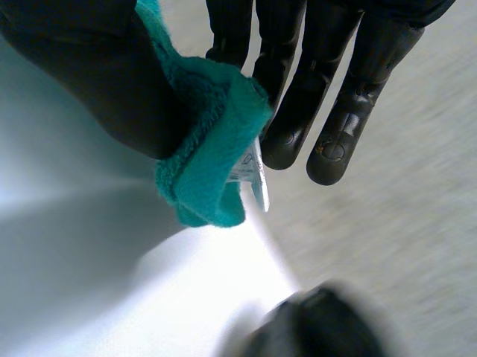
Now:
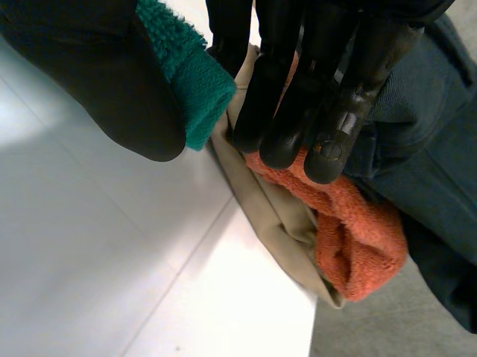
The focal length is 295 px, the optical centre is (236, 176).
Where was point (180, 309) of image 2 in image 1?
out of view
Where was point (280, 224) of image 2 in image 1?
out of view
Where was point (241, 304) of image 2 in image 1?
out of view
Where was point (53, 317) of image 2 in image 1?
out of view
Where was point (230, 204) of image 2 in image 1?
out of view
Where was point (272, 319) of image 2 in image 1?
out of view
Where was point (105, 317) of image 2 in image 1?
out of view
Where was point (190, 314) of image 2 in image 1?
out of view
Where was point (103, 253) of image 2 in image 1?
out of view
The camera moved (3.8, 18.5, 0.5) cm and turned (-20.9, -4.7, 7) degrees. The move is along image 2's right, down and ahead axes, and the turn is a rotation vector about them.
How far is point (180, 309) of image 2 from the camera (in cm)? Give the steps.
Match in image 1: out of view, so can't triangulate
Depth ≈ 16.4 cm
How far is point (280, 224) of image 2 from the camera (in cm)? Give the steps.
Match in image 1: out of view, so can't triangulate
Depth ≈ 24.9 cm
